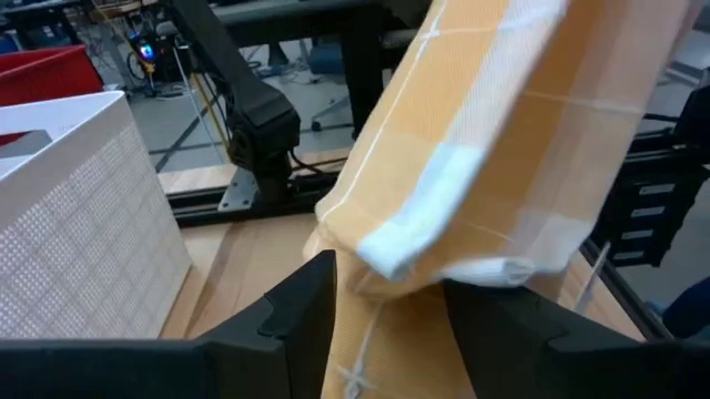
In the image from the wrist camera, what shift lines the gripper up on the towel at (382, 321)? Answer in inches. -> 0.1 inches to the left; 0.6 inches down.
